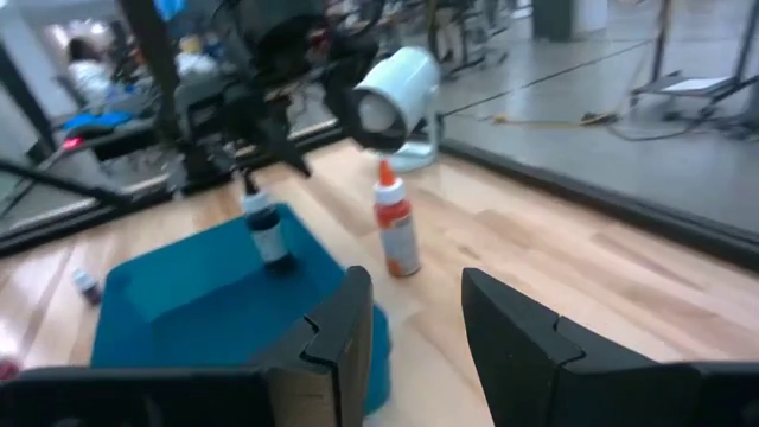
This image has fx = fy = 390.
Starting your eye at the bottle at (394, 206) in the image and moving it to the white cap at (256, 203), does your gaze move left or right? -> left
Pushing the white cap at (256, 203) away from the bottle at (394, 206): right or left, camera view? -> left
